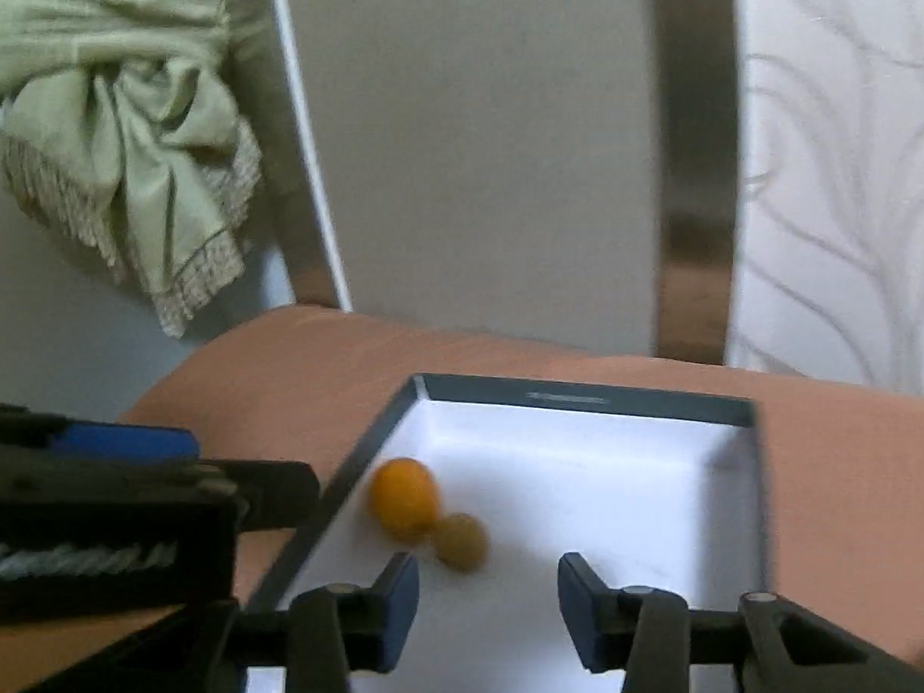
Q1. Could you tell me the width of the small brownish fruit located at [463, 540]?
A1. About 0.024 m

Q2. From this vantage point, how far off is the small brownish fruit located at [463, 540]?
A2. About 0.226 m

